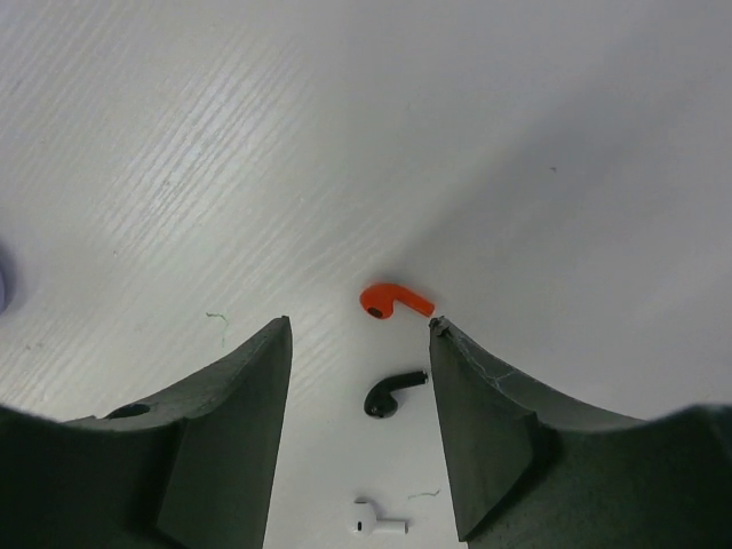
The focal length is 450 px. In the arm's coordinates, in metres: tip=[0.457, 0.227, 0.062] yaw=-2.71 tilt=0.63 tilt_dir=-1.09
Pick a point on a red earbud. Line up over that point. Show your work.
Red earbud: pixel (382, 296)
Going straight down, the gripper lands at: (365, 289)
Error right in the image: about 0.007 m
Error up in the image: about -0.002 m
Image right, in the arm's axes = (cos(yaw), sin(yaw)) = (cos(-2.71), sin(-2.71)) = (-0.908, -0.418)
Image up, in the arm's axes = (-sin(yaw), cos(yaw)) = (0.418, -0.908)
Move = error right * image right + error up * image up = 0.007 * (-0.908, -0.418) + (-0.002) * (0.418, -0.908) = (-0.007, -0.001) m
New position = tip + move = (0.457, 0.227) + (-0.007, -0.001) = (0.450, 0.226) m
Length of the move = sqrt((-0.007)^2 + (-0.001)^2) = 0.007 m
Lined up already (within 0.02 m)? 0.007 < 0.02, so yes
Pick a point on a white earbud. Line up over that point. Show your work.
White earbud: pixel (378, 525)
Going straight down, the gripper lands at: (365, 289)
Error right in the image: about 0.006 m
Error up in the image: about -0.128 m
Image right, in the arm's axes = (cos(yaw), sin(yaw)) = (cos(-2.71), sin(-2.71)) = (-0.908, -0.418)
Image up, in the arm's axes = (-sin(yaw), cos(yaw)) = (0.418, -0.908)
Move = error right * image right + error up * image up = 0.006 * (-0.908, -0.418) + (-0.128) * (0.418, -0.908) = (-0.059, 0.114) m
New position = tip + move = (0.457, 0.227) + (-0.059, 0.114) = (0.398, 0.341) m
Length of the move = sqrt((-0.059)^2 + 0.114^2) = 0.128 m
Lined up already (within 0.02 m)? 0.128 >= 0.02, so no
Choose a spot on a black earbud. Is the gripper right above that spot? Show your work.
Black earbud: pixel (381, 398)
Going straight down, the gripper lands at: (365, 289)
Error right in the image: about 0.007 m
Error up in the image: about -0.052 m
Image right, in the arm's axes = (cos(yaw), sin(yaw)) = (cos(-2.71), sin(-2.71)) = (-0.908, -0.418)
Image up, in the arm's axes = (-sin(yaw), cos(yaw)) = (0.418, -0.908)
Move = error right * image right + error up * image up = 0.007 * (-0.908, -0.418) + (-0.052) * (0.418, -0.908) = (-0.028, 0.044) m
New position = tip + move = (0.457, 0.227) + (-0.028, 0.044) = (0.429, 0.271) m
Length of the move = sqrt((-0.028)^2 + 0.044^2) = 0.052 m
Lined up (within 0.02 m)? 0.052 >= 0.02, so no
